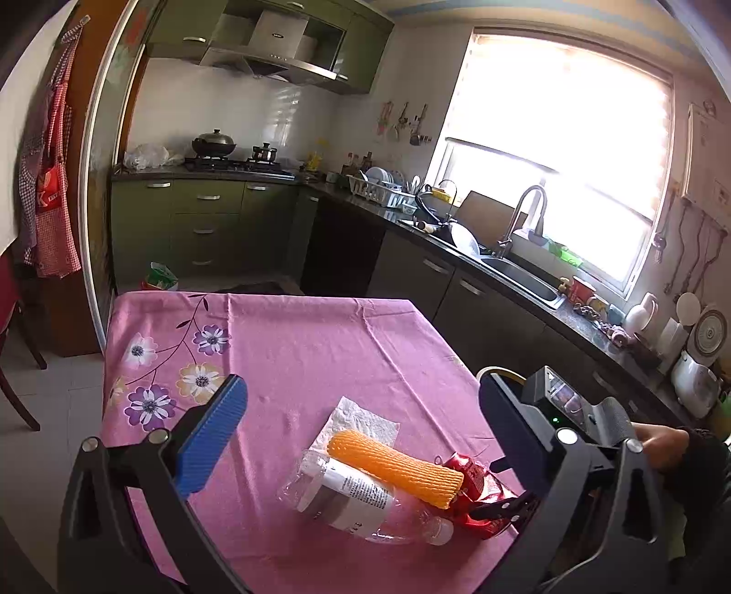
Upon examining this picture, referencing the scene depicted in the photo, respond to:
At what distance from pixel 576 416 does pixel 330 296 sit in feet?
5.08

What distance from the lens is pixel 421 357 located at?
51.7cm

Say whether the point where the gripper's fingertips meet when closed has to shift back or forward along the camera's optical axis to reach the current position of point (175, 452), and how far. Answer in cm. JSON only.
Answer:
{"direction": "back", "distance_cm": 7.1}

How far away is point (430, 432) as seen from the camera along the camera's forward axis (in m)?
0.36

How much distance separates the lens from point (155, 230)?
4.275ft

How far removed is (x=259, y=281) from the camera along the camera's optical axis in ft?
6.51

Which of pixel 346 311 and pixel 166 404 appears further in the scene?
pixel 346 311

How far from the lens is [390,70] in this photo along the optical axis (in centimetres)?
168.5

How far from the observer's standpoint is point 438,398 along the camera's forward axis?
1.408 feet

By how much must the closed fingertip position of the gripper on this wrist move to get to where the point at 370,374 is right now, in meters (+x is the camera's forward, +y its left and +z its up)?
(0.307, -0.014, -0.084)

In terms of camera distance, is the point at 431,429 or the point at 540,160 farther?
the point at 540,160

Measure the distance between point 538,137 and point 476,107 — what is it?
46.1 centimetres

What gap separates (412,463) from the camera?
23.7 cm

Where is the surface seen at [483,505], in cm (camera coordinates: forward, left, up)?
(20.4, -12.0, -20.4)

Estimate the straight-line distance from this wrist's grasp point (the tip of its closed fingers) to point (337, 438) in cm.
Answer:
18.2

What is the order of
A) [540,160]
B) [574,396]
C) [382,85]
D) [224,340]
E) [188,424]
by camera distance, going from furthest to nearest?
[382,85] → [540,160] → [224,340] → [574,396] → [188,424]

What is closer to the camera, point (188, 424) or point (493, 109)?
point (188, 424)

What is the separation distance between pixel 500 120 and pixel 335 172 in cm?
131.4

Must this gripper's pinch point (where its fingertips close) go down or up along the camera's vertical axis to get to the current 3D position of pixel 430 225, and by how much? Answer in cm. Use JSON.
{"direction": "up", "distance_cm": 36.1}

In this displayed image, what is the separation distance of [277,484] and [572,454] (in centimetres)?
27.9

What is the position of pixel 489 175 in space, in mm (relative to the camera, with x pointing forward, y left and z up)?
(1450, -768, 748)

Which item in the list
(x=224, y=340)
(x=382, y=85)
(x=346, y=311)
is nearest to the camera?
(x=224, y=340)

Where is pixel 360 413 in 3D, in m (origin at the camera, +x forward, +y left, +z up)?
(0.356, 0.002, -0.152)

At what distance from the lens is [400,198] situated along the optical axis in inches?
62.18

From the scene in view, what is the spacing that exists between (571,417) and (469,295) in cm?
87.0

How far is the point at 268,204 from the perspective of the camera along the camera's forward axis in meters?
1.72

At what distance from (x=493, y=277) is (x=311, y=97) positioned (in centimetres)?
210.0
